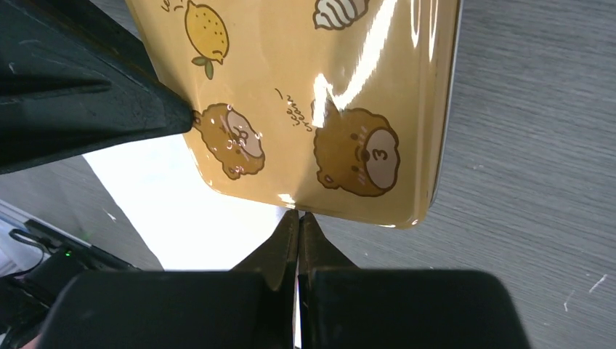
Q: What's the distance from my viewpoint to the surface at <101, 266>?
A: approx. 44.7 cm
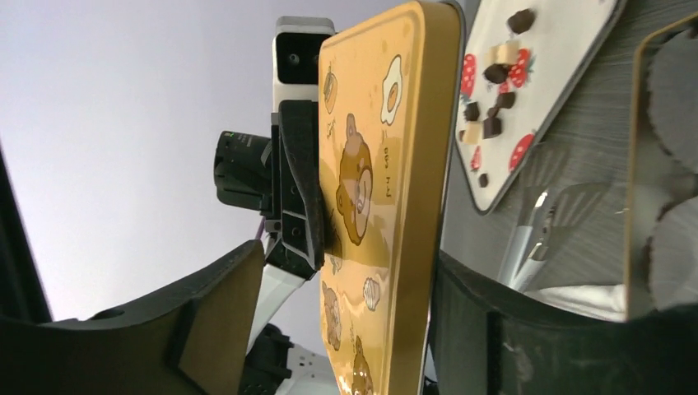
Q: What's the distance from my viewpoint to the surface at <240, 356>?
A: approx. 11.5 cm
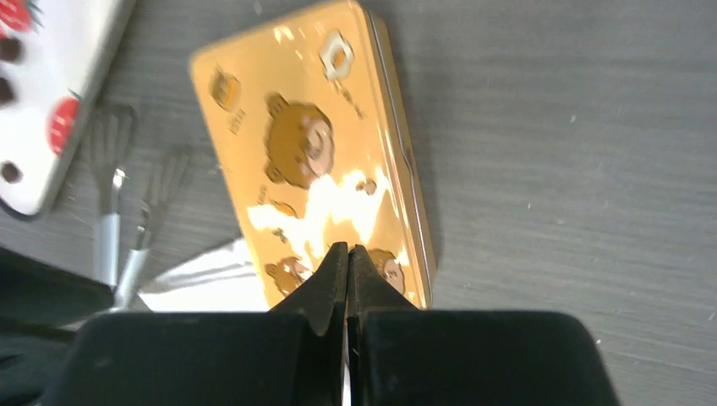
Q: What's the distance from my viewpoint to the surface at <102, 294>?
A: approx. 19.9 cm
